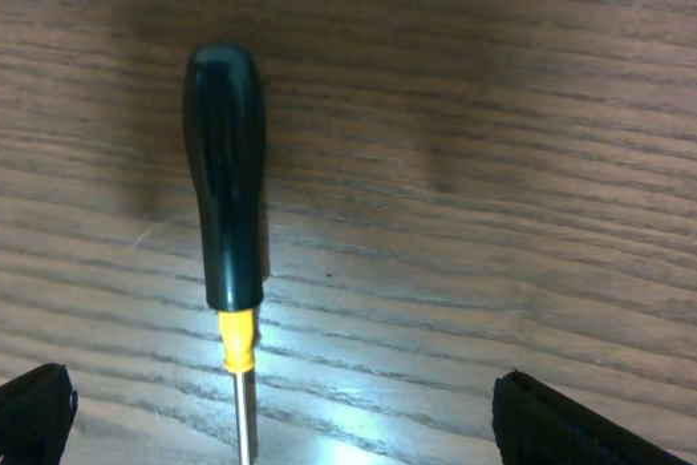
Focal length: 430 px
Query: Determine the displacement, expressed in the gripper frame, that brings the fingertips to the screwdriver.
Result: 15mm to the left; 56mm up; 47mm forward
